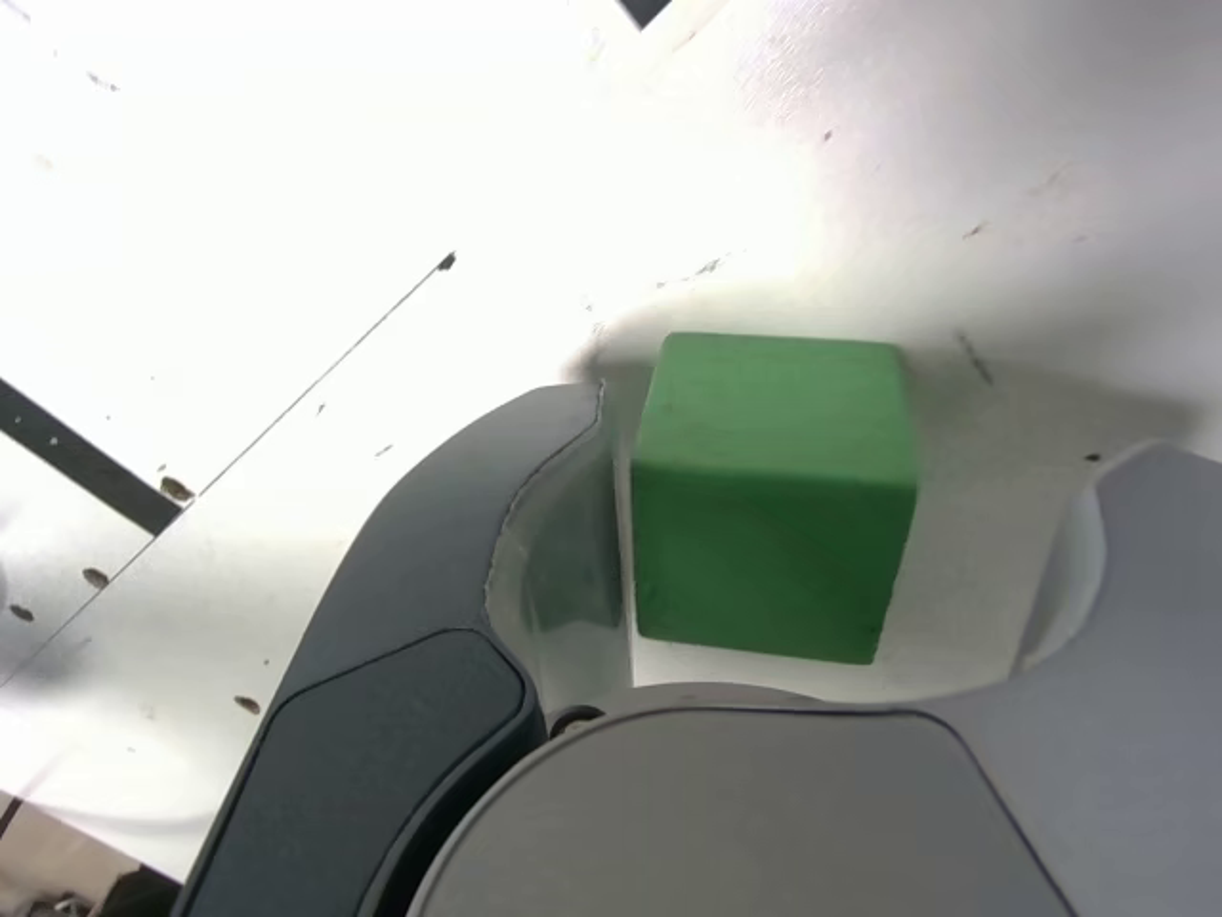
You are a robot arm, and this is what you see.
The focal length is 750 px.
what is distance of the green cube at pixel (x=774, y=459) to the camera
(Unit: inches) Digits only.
4.1
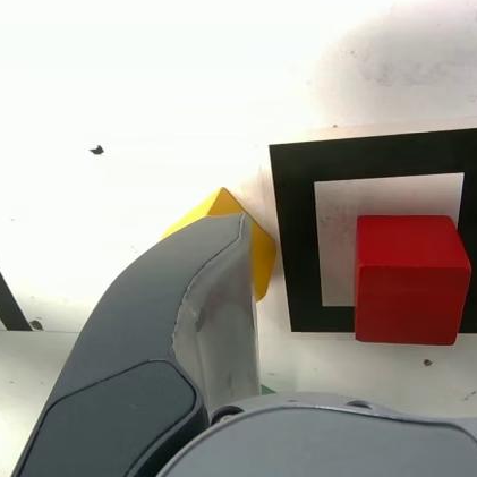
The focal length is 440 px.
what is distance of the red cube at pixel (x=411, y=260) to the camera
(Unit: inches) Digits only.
6.6
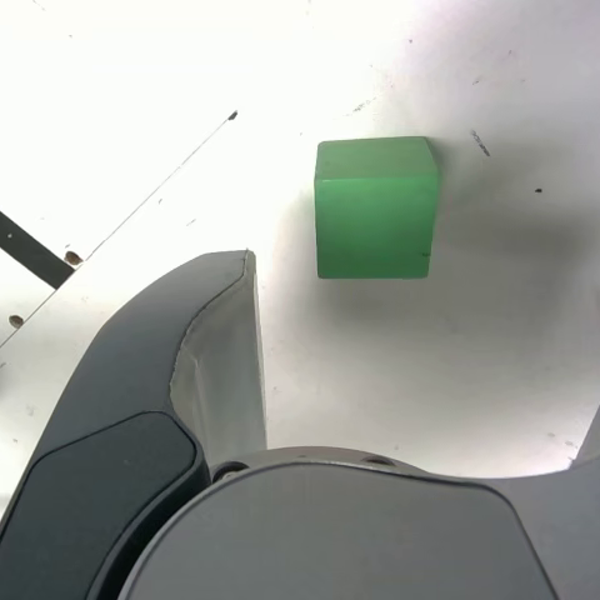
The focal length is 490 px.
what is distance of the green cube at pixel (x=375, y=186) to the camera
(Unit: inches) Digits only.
6.3
